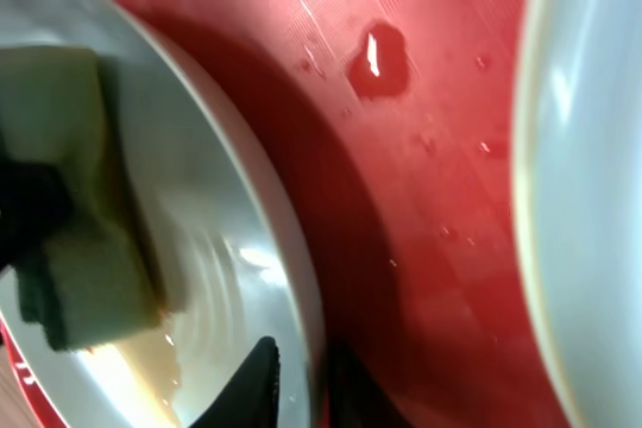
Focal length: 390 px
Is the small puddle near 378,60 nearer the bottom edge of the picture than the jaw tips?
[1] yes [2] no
[2] no
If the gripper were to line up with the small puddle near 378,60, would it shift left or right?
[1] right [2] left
[1] right
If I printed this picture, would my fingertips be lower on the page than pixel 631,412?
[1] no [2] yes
[1] no
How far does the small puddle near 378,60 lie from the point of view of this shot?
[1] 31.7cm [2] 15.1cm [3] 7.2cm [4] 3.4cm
[3] 7.2cm
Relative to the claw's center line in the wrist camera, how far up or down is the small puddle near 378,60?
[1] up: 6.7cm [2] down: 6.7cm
[1] up: 6.7cm
